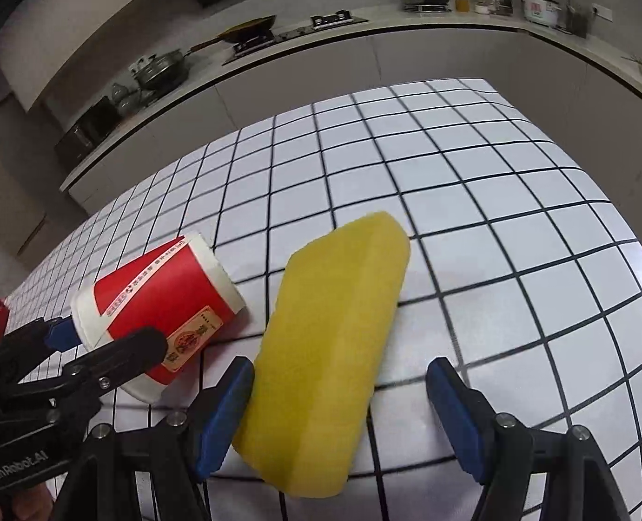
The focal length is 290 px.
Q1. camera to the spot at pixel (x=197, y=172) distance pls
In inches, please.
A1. 11.4 inches

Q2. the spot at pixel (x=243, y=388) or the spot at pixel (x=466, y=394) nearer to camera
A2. The spot at pixel (x=466, y=394)

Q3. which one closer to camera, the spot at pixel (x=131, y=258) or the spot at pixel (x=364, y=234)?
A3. The spot at pixel (x=364, y=234)

